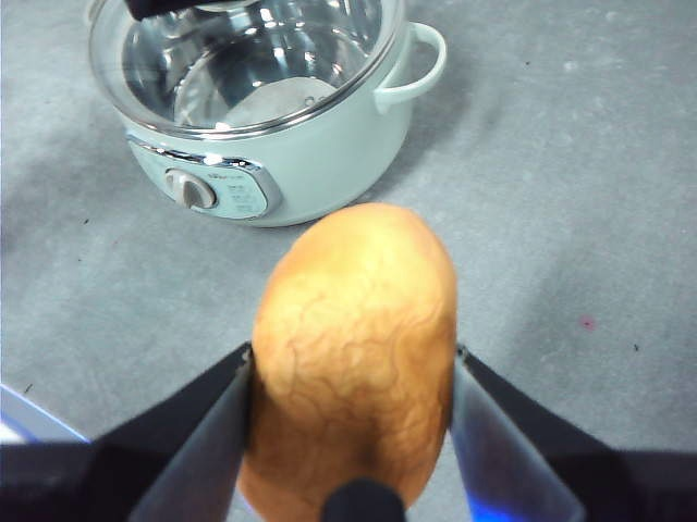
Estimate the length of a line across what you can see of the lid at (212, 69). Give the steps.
Physical size ≈ 20.8 cm
Edge pixels: (93, 69), (371, 69)
Size in the image = 371 - 93 = 278 px
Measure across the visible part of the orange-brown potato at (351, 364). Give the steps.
Physical size ≈ 4.5 cm
Edge pixels: (255, 355), (451, 374)
Size in the image = √((451 - 255)² + (374 - 355)²) = 197 px
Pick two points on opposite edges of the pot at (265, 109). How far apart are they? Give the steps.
Physical size ≈ 21.8 cm
Edge pixels: (120, 113), (411, 113)
Size in the image = 411 - 120 = 291 px
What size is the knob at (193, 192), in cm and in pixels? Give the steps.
Physical size ≈ 4.0 cm
Edge pixels: (165, 179), (214, 203)
Size in the image = √((214 - 165)² + (203 - 179)²) = 55 px
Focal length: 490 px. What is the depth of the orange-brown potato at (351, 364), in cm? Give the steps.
Distance from the camera = focal length · physical size / size in the image = 490 · 4.5 / 197 = 11.2 cm
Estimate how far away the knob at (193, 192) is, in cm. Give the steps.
Distance from the camera = focal length · physical size / size in the image = 490 · 4.0 / 55 = 35.6 cm
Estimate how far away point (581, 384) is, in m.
0.357
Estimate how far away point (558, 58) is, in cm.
49.1
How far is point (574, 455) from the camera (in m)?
0.079
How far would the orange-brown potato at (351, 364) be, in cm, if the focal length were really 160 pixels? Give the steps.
Distance from the camera = focal length · physical size / size in the image = 160 · 4.5 / 197 = 3.7 cm
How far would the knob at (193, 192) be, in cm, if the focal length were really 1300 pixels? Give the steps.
Distance from the camera = focal length · physical size / size in the image = 1300 · 4.0 / 55 = 94.5 cm
